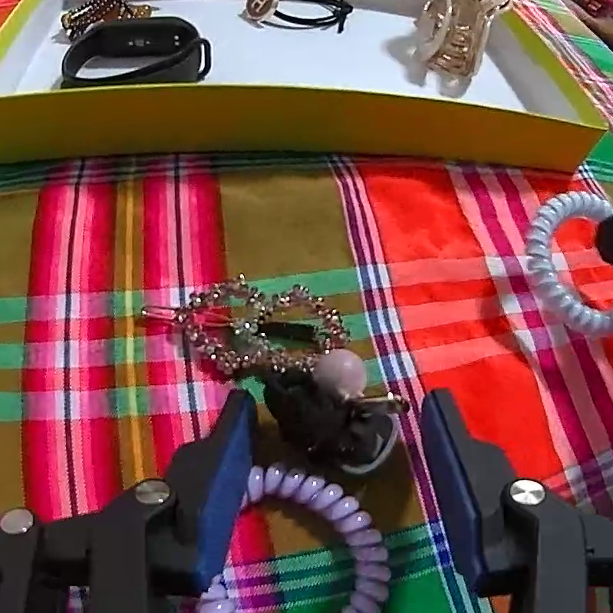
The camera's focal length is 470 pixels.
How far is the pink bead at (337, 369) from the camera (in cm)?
12.4
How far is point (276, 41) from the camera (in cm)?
21.8
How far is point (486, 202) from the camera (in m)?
0.189
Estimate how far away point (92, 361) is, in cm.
12.2
